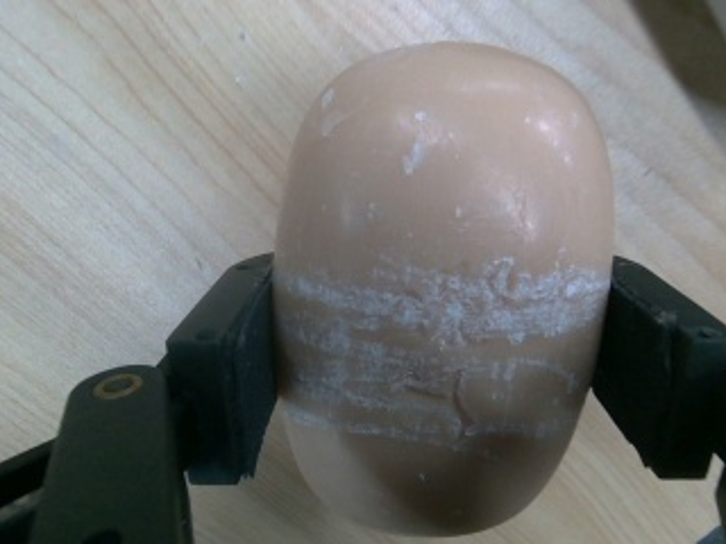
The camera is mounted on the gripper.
**Question:** Estimate depth: pixel (180, 150).
**Answer:** Approx. 4.7 inches.

**Question:** distance camera pixel (527, 511)
**Answer:** Approx. 5.8 inches.

**Question:** Please tell me the depth of pixel (402, 94) as seen from the camera.
**Answer:** Approx. 2.7 inches.

**Question:** Say which is nearer to the lens: pixel (407, 304) or pixel (216, 48).
**Answer:** Pixel (407, 304).

**Question:** Which is the more faraway one, pixel (516, 171) or pixel (21, 352)?
**Answer:** Pixel (21, 352).

**Question:** Taking depth into account, what's the distance between pixel (216, 48) and pixel (527, 511)?
**Answer:** Approx. 6.0 inches.

**Question:** Could you tell me how far apart pixel (180, 150) and pixel (516, 171) really are?
**Answer:** Approx. 3.3 inches.

